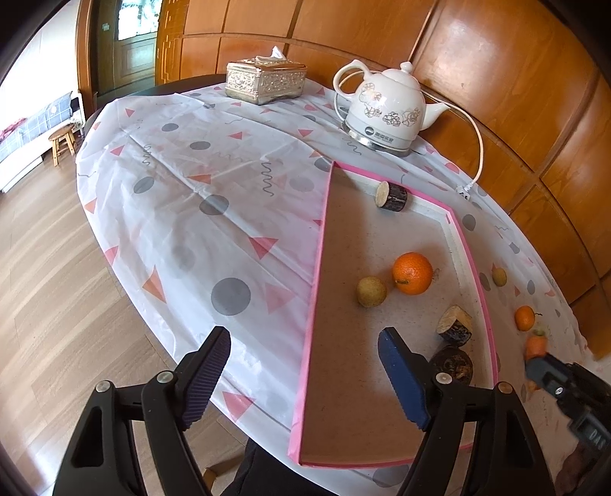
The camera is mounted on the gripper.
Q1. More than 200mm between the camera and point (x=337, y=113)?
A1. Yes.

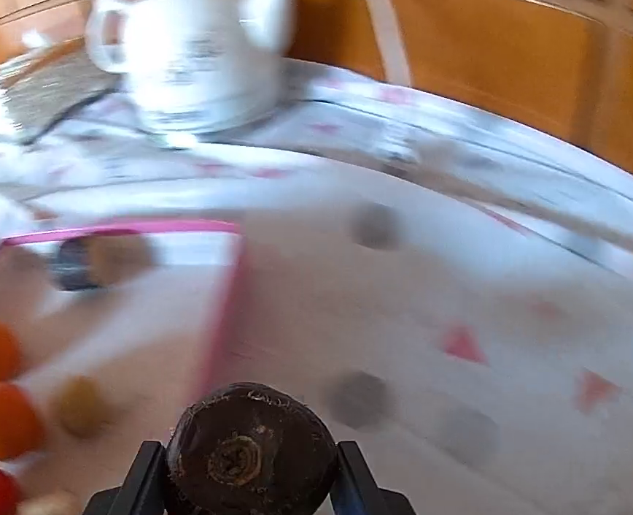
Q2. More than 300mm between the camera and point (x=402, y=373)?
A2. No.

